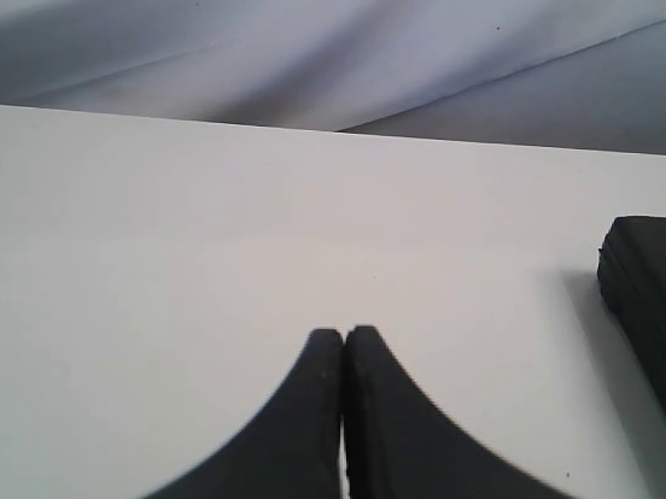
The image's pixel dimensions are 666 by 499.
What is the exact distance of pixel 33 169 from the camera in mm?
596

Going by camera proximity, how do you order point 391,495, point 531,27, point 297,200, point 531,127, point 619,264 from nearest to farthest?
point 391,495
point 619,264
point 297,200
point 531,27
point 531,127

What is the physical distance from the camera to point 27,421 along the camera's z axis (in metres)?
0.342

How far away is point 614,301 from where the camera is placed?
421mm

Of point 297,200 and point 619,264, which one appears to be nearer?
point 619,264

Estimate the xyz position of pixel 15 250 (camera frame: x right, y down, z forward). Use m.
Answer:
(-0.253, 0.000, 0.479)

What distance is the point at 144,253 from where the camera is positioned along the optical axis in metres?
0.481

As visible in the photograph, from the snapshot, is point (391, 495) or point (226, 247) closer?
point (391, 495)

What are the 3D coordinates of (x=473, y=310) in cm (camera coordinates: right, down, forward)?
(10.2, 4.4, 43.2)

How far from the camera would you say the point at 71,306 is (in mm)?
424

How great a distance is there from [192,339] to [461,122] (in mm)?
677

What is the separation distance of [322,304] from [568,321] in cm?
17.6

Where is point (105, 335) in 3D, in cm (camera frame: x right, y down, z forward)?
(-15.1, 5.7, 40.1)

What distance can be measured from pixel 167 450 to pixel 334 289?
170mm

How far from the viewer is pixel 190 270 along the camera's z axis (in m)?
0.463

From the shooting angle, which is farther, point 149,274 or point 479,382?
point 149,274

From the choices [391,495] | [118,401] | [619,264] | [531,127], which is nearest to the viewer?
[391,495]

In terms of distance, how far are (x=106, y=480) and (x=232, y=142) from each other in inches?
16.80

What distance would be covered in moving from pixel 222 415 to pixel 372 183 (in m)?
0.312

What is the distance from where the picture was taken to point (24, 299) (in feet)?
1.411

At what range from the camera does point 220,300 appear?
43.3 centimetres

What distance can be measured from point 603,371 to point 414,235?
18.9 centimetres

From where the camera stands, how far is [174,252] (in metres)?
0.484
